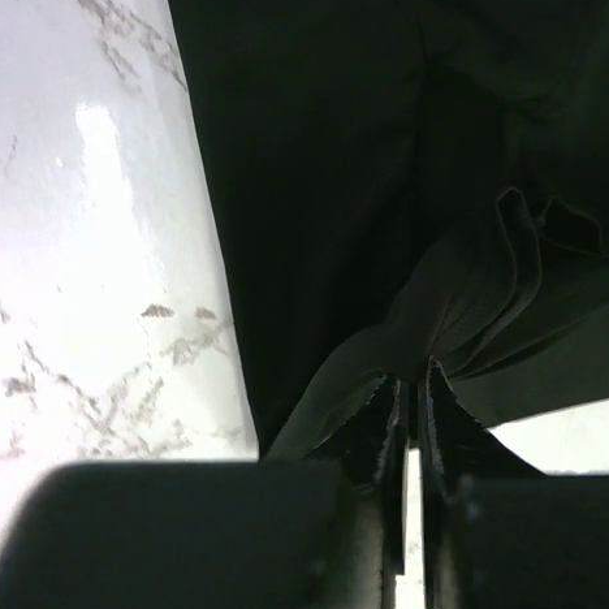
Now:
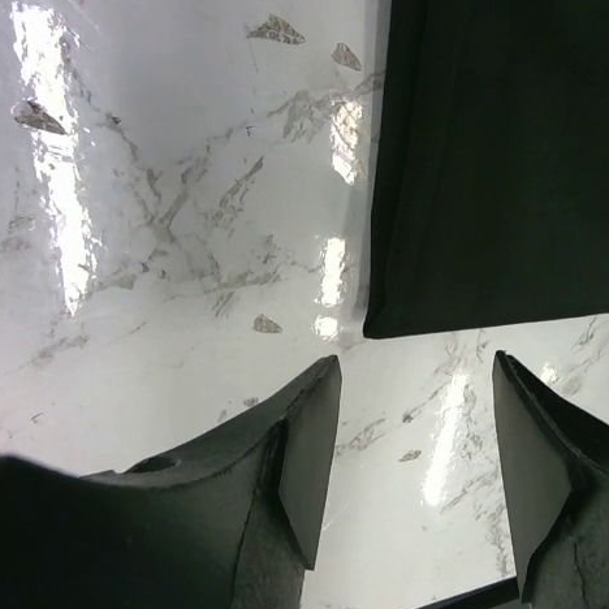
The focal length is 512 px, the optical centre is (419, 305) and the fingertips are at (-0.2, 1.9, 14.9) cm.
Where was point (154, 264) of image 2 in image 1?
[103, 449]
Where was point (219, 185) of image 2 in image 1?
[136, 398]
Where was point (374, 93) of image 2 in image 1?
[229, 328]
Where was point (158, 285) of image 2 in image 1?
[108, 458]
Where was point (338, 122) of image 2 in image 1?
[209, 350]
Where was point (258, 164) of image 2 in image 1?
[160, 383]
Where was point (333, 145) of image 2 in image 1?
[209, 362]
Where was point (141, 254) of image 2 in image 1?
[93, 444]
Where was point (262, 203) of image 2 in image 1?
[167, 403]
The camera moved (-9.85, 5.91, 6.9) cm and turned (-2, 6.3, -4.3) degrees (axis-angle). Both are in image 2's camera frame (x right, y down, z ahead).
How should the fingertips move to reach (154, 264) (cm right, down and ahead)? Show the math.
In image 1: (103, 449)
Lens distortion: small
Corrected for the turn = (103, 449) rotated by (2, -6.3, 4.3) degrees = (12, 413)
Shift in y = 413 - 264 = 149 px
Pixels from centre = 413 - 305 = 108 px
Depth = (focal length * move down - pixels from centre * move ahead) / shift = (512 * 5.91 - 108 * 6.9) / 149 = (3025.92 - 745.2) / 149 = 2280.72 / 149 = 15.3 cm
Right of the camera = (x - centre x) * depth / focal length = (154 - 419) * 15.3 / 512 = -7.9 cm
Down from the camera = (y - centre y) * depth / focal length = (264 - 305) * 15.3 / 512 = -1.2 cm
From the fingertips = (right, down, depth) - fingertips = (-7.9, -1.2, 15.3) - (-0.2, 1.9, 14.9) = (-7.7, -3.1, 0.4) cm
Between the fingers? no
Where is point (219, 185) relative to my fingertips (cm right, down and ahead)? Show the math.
In image 1: (136, 398)
Lens distortion: small
Corrected for the turn = (136, 398) rotated by (2, -6.3, 4.3) degrees = (53, 361)
Shift in y = 361 - 185 = 176 px
Pixels from centre = 361 - 305 = 56 px
Depth = (focal length * move down - pixels from centre * move ahead) / shift = (512 * 5.91 - 56 * 6.9) / 176 = (3025.92 - 386.4) / 176 = 2639.52 / 176 = 15.0 cm
Right of the camera = (x - centre x) * depth / focal length = (219 - 419) * 15.0 / 512 = -5.9 cm
Down from the camera = (y - centre y) * depth / focal length = (185 - 305) * 15.0 / 512 = -3.5 cm
From the fingertips = (right, down, depth) - fingertips = (-5.9, -3.5, 15.0) - (-0.2, 1.9, 14.9) = (-5.7, -5.4, 0.1) cm
Between the fingers? no
